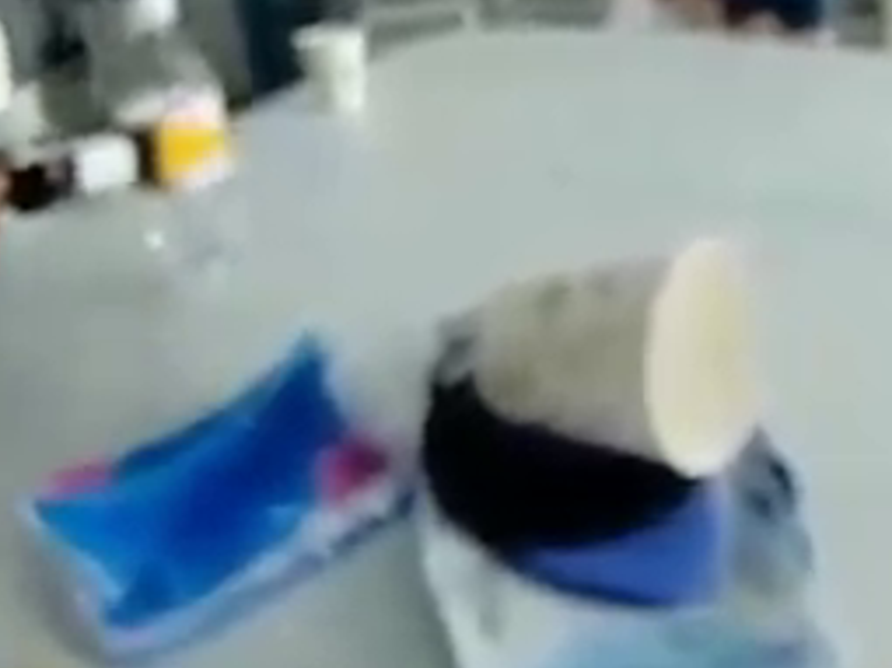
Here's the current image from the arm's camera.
Would the paper cup at <624, 354> make it through a 9cm-wide passage?
Yes.
how far away is the paper cup at <624, 354> from the camera in this shot
Give it in cm. No need to be exact. Number only.
20
the depth at the blue tissue pack at <190, 529> (cm)? No need to be exact. Number only.
25
How distant is the blue tissue pack at <190, 529> from the paper cup at <624, 354> (cm)? No need to be exact. Number only.
16
How long does the paper cup at <624, 354> measure from end to end (cm)? No need to be exact. Number only.
9
